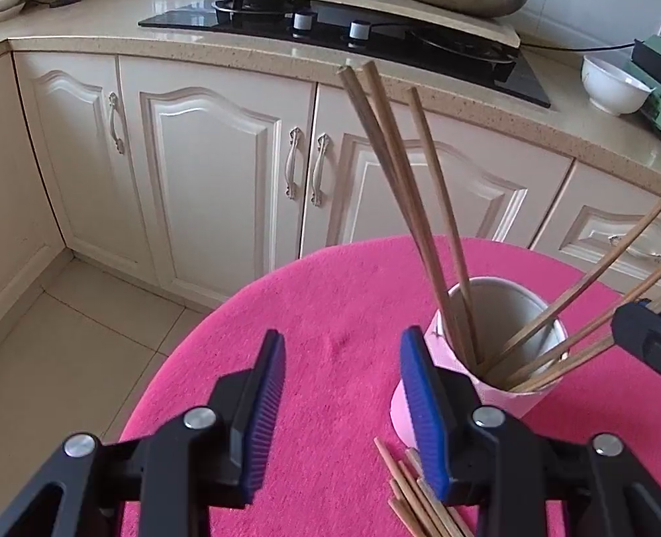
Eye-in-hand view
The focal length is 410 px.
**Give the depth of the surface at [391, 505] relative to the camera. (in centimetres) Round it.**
approx. 22 cm

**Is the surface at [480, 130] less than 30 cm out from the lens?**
no

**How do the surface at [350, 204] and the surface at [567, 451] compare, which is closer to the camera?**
the surface at [567, 451]

